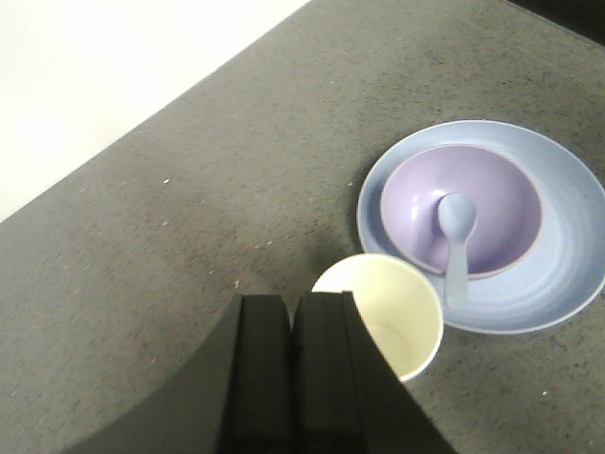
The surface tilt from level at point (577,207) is 37°.
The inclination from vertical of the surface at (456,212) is 80°.
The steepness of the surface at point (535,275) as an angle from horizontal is 0°.
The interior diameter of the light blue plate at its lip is 8.1 inches.
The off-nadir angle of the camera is 29°.
